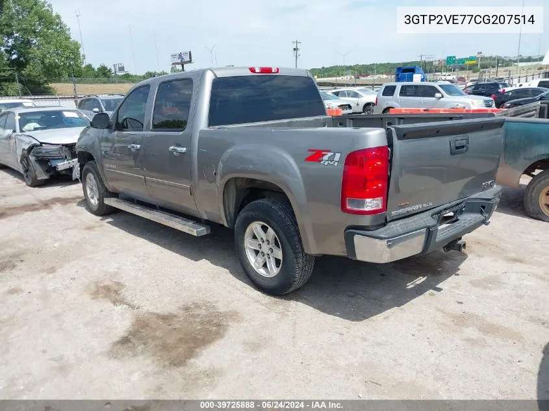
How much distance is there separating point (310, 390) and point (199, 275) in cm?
207

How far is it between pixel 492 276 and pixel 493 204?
2.45ft

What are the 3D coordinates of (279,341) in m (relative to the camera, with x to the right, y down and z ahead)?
(0.03, 1.02, 3.25)

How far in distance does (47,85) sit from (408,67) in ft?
103

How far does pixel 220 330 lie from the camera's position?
11.3ft

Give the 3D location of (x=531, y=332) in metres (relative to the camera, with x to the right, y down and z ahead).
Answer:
(1.91, 0.95, 3.23)

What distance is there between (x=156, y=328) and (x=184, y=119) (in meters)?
2.11

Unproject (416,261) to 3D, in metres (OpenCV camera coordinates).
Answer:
(1.50, 0.59, 4.59)

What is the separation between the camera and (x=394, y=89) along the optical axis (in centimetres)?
1731

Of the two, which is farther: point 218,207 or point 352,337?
point 218,207

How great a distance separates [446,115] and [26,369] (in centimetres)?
446

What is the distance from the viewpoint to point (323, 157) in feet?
10.4

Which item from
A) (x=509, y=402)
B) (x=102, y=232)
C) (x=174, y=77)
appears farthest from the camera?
(x=102, y=232)

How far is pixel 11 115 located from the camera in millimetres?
10281

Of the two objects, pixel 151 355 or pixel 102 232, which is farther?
pixel 102 232

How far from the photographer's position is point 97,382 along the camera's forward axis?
2895 mm

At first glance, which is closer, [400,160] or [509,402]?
[509,402]

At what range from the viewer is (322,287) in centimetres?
409

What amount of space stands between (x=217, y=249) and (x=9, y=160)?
7.83m

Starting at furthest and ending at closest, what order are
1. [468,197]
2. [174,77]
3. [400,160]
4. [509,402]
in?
[174,77], [468,197], [400,160], [509,402]

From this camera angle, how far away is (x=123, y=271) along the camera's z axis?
4.69 m

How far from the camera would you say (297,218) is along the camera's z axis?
3465mm

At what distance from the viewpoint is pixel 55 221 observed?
22.0 feet
